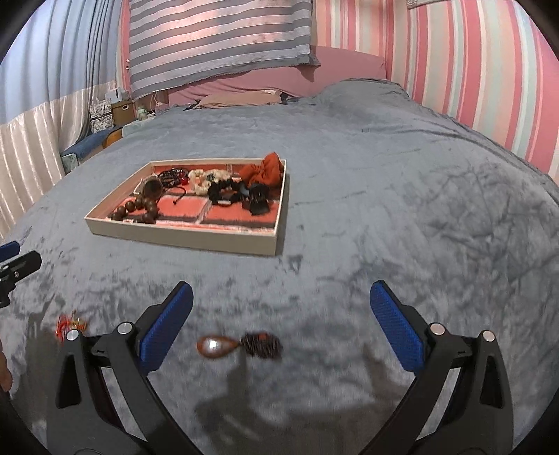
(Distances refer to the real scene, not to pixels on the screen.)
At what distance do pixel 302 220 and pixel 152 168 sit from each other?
38.8 cm

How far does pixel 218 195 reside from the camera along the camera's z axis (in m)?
0.348

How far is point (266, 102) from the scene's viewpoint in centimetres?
144.2

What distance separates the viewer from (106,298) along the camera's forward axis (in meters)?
0.183

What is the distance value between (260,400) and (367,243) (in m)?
0.220

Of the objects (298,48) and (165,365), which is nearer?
(165,365)

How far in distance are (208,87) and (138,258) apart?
6.003ft

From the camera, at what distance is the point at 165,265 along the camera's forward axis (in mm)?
235

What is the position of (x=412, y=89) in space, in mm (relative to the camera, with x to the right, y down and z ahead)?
(1005, -1008, 1172)

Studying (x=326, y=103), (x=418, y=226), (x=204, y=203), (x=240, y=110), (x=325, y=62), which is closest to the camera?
(x=418, y=226)

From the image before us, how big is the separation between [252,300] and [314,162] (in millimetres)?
386

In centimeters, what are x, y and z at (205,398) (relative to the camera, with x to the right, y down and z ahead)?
(-6.1, 14.4, 12.6)

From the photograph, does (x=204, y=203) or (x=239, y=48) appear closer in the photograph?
(x=204, y=203)

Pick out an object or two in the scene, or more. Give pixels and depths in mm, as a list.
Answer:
- dark tassel (263, 346): 156 mm

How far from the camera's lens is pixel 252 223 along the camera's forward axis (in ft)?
1.011

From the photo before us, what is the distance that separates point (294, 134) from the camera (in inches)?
28.10

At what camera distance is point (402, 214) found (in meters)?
0.308

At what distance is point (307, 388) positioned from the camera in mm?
139
